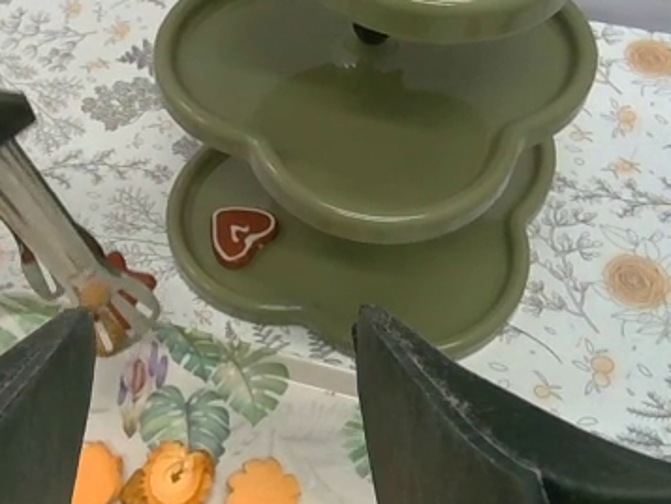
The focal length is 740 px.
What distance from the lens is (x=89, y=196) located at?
542 millimetres

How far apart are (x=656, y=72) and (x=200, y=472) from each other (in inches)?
17.91

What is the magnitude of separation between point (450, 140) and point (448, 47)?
0.07 m

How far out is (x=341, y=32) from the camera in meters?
0.43

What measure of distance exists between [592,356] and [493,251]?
0.09 meters

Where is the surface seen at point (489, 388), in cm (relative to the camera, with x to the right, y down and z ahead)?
(2.1, 1.9, 10.5)

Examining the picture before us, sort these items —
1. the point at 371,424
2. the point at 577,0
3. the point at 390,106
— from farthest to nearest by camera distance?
the point at 577,0 → the point at 390,106 → the point at 371,424

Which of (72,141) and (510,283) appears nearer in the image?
(510,283)

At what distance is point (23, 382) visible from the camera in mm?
97

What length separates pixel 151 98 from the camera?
23.24 inches

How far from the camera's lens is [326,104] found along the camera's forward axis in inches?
15.75

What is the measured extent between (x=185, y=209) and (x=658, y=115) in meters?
0.36

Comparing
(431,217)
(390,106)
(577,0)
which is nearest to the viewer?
(431,217)

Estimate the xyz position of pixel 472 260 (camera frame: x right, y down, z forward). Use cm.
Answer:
(9.0, 0.5, 51.2)

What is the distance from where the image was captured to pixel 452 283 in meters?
0.50

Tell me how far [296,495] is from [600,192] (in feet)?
0.99

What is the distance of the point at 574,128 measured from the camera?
0.57 m

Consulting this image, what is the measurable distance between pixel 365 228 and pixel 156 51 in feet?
0.53

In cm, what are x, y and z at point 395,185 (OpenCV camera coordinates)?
(2.9, -3.4, 37.8)

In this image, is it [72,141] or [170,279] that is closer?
[170,279]

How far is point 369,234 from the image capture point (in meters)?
0.36

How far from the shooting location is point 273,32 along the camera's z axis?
428 millimetres

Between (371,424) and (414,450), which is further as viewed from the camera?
(371,424)
